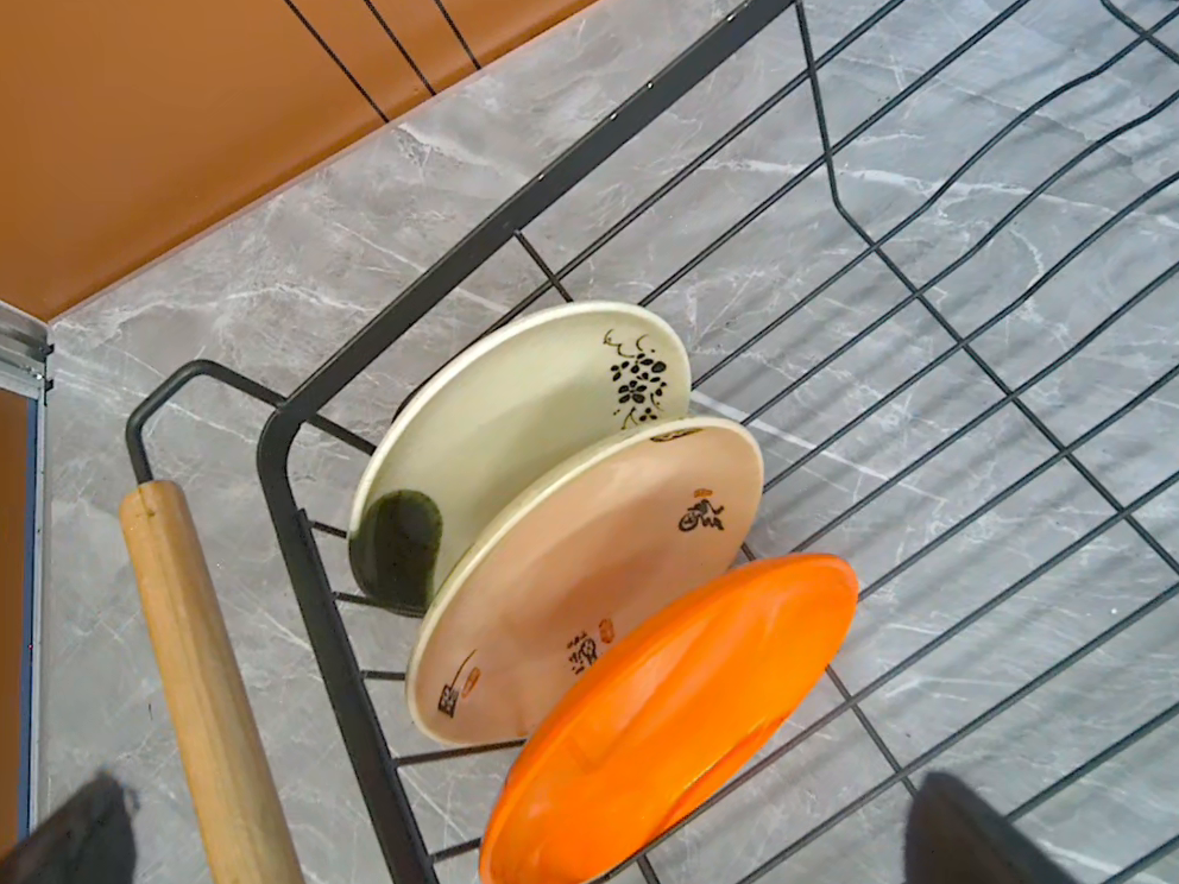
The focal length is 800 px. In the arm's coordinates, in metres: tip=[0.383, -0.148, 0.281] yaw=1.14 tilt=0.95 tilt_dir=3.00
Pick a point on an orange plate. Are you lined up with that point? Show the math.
Orange plate: at (687, 695)
Where the gripper would land if lowered straight down: (763, 779)
Gap right in the picture ≈ -0.010 m
Gap up in the picture ≈ 0.024 m
Picture right, in the arm's axes = (cos(yaw), sin(yaw)) = (cos(1.14), sin(1.14)) = (0.418, 0.909)
Picture up, in the arm's axes = (-sin(yaw), cos(yaw)) = (-0.909, 0.418)
Move = gap right × picture right + gap up × picture up = -0.010 × (0.418, 0.909) + 0.024 × (-0.909, 0.418) = (-0.026, 0.001) m
New position = tip + move = (0.383, -0.148) + (-0.026, 0.001) = (0.357, -0.147) m
Distance to move = √((-0.026)² + 0.001²) = 0.026 m
Lined up (within 0.02 m)? 0.026 ≥ 0.02, so no
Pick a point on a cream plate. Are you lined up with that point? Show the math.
Cream plate: at (632, 522)
Where the gripper would land if lowered straight down: (763, 779)
Gap right in the picture ≈ -0.031 m
Gap up in the picture ≈ 0.085 m
Picture right, in the arm's axes = (cos(yaw), sin(yaw)) = (cos(1.14), sin(1.14)) = (0.418, 0.909)
Picture up, in the arm's axes = (-sin(yaw), cos(yaw)) = (-0.909, 0.418)
Move = gap right × picture right + gap up × picture up = -0.031 × (0.418, 0.909) + 0.085 × (-0.909, 0.418) = (-0.090, 0.007) m
New position = tip + move = (0.383, -0.148) + (-0.090, 0.007) = (0.293, -0.141) m
Distance to move = √((-0.090)² + 0.007²) = 0.090 m
Lined up (within 0.02 m)? 0.090 ≥ 0.02, so no
